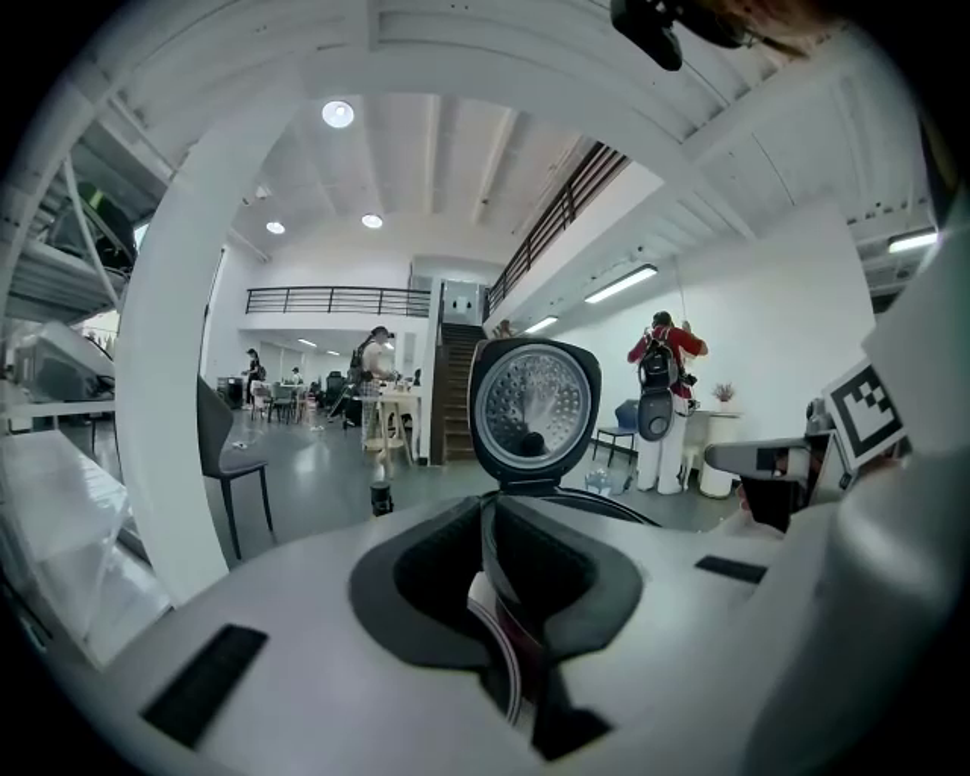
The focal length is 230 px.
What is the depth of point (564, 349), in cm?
40.6
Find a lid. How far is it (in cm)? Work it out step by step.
Location: (534, 405)
Endpoints: (535, 340), (535, 481)
Size in pixels = 481 - 340 = 141 px
Physical size: about 26.6 cm
Depth = focal length * physical size / size in pixels = 230 * 26.6 / 141 = 43.4 cm
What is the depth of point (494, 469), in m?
0.394
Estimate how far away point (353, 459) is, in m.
2.241
